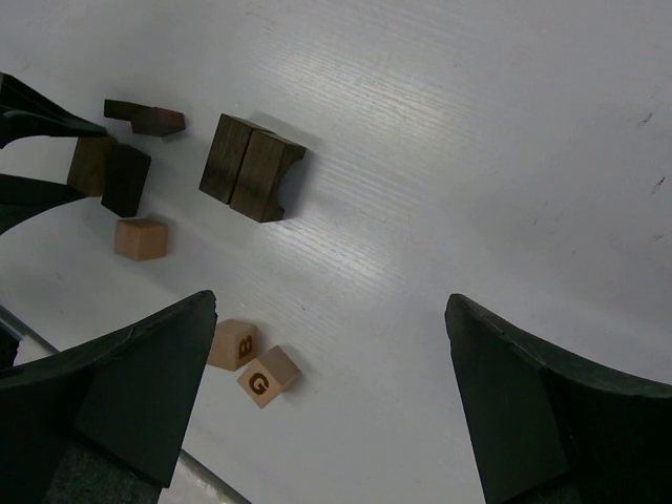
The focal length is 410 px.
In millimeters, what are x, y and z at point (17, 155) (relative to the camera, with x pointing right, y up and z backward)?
(-346, 99, -432)

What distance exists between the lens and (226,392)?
364 millimetres

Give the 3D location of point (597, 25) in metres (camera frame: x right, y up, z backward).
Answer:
(0.140, 0.124, -0.226)

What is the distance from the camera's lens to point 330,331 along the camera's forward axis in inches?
12.43

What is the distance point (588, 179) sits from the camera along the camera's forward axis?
0.778ft

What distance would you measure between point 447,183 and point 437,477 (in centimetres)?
21.0

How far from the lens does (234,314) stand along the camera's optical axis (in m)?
0.35

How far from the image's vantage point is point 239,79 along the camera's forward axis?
31.7 centimetres

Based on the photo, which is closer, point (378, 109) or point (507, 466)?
point (507, 466)

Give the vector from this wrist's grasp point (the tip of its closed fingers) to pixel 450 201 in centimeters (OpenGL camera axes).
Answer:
(7.5, 5.0, -11.9)

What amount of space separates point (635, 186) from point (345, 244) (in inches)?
7.09

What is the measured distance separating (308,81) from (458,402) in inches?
9.83

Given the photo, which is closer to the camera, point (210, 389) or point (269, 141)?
point (269, 141)

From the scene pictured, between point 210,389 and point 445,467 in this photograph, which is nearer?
point 445,467

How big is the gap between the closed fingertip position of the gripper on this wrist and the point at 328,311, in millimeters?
167

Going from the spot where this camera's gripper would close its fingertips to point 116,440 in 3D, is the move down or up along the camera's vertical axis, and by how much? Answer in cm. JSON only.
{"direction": "down", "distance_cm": 2.2}

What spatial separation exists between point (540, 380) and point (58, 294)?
49.9 cm

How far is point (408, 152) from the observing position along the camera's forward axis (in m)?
0.28

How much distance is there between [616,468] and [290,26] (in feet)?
1.03

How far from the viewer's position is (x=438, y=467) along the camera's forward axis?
0.30 metres

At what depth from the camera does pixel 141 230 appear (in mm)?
339

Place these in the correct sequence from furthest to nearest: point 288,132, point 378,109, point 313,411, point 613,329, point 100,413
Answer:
point 313,411 > point 288,132 > point 378,109 > point 613,329 > point 100,413

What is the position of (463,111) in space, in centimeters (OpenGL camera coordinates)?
(7.5, 8.7, -25.8)

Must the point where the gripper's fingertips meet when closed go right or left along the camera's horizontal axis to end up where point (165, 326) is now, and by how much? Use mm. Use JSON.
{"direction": "left", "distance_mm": 42}

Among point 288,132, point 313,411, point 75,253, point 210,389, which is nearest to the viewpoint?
point 288,132

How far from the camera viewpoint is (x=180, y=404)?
0.12m

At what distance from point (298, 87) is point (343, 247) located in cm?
12.0
